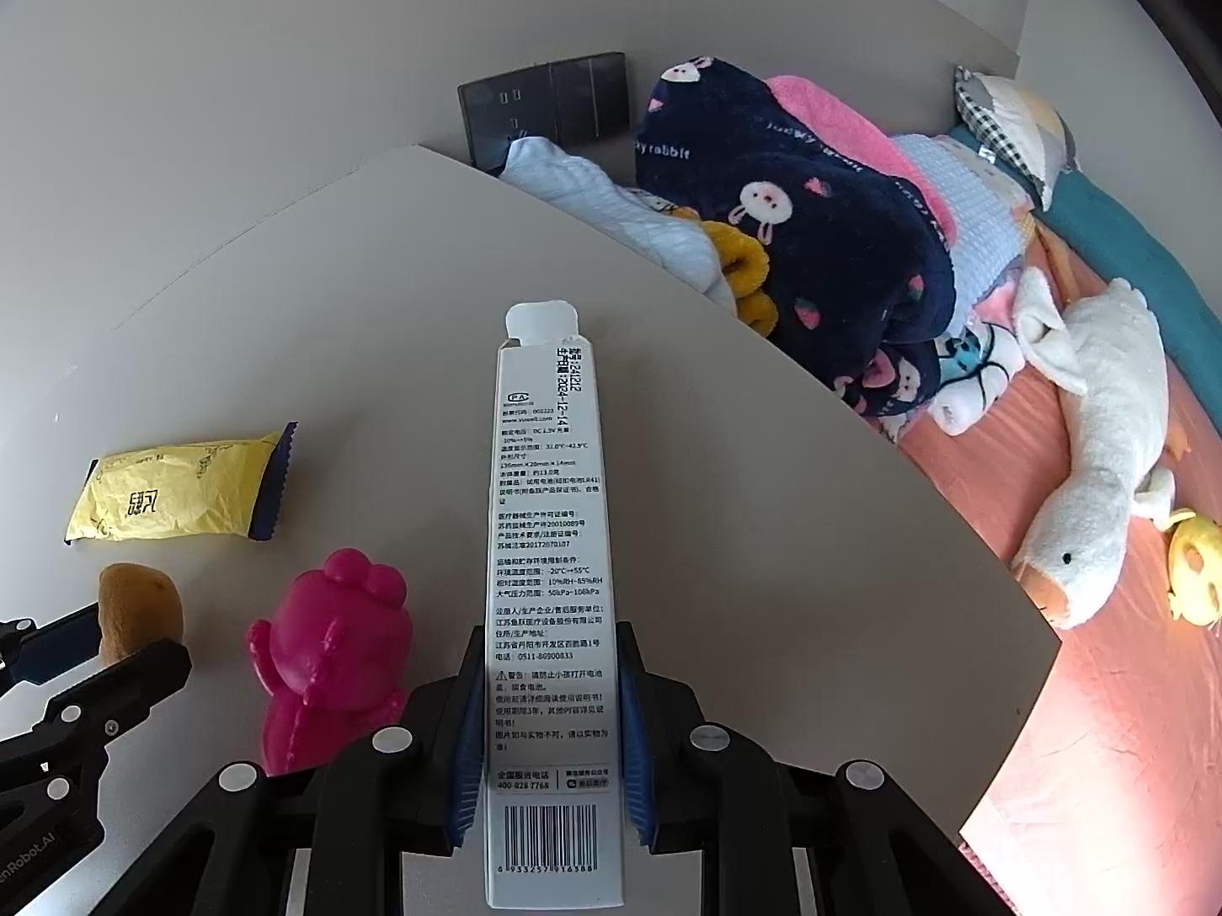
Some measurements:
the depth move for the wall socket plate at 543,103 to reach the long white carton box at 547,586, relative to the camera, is closer
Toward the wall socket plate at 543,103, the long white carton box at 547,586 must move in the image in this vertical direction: up.
